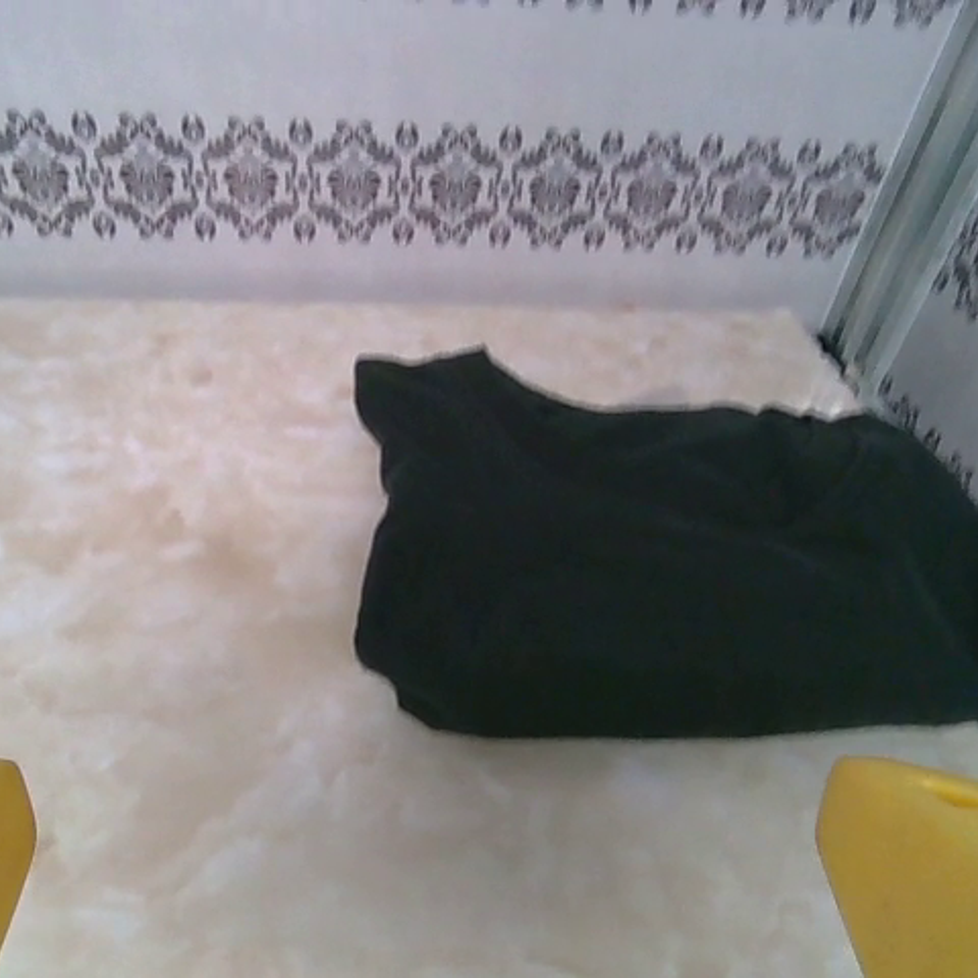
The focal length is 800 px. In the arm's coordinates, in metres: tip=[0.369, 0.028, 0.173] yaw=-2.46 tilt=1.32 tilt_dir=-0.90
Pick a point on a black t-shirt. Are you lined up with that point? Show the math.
Black t-shirt: pixel (669, 581)
Going straight down, the gripper lands: below the image
Offset right in the image ≈ 0.089 m
Offset up in the image ≈ 0.142 m
Image right, in the arm's axes = (cos(yaw), sin(yaw)) = (cos(-2.46), sin(-2.46)) = (-0.777, -0.630)
Image up, in the arm's axes = (-sin(yaw), cos(yaw)) = (0.630, -0.777)
Move = offset right · image right + offset up · image up = 0.089 · (-0.777, -0.630) + 0.142 · (0.630, -0.777) = (0.020, -0.166) m
Goal = tip + move = (0.369, 0.028) + (0.020, -0.166) = (0.389, -0.138) m
Distance to move = √(0.020² + (-0.166)²) = 0.167 m
Lined up (within 0.02 m)? 0.167 ≥ 0.02, so no
